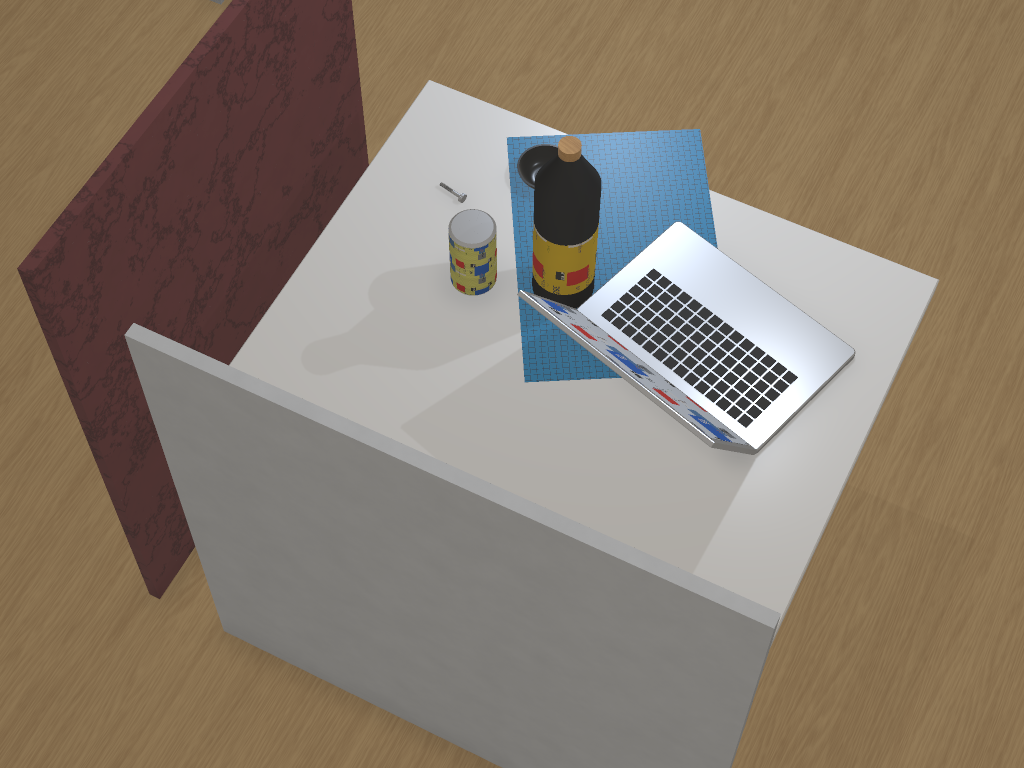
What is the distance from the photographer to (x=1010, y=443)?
305.9cm

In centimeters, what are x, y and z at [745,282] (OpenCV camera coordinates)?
(33.0, -14.4, 248.3)

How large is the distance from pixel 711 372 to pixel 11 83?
176.3 centimetres

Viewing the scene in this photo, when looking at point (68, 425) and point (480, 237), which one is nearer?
point (480, 237)

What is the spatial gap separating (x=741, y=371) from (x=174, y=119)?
0.83m

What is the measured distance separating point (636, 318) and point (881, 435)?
2.619 feet

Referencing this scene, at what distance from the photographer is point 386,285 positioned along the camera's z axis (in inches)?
98.14

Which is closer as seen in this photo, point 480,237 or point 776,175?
point 480,237

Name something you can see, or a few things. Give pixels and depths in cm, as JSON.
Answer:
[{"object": "can", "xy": [473, 252], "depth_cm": 239.1}, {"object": "laptop", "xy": [704, 341], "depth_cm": 243.0}]

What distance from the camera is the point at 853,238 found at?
3290mm

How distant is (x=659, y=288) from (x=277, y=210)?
0.63 metres

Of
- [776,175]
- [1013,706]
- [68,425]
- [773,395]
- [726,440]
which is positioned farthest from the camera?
[776,175]

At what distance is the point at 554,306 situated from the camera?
2333mm

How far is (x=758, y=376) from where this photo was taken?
7.875 ft

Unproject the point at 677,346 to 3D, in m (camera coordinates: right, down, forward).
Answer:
(0.229, -0.052, 2.426)

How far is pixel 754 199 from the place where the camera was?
333.8 centimetres

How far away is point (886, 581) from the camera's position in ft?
9.58

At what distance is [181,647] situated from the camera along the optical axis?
9.361 ft
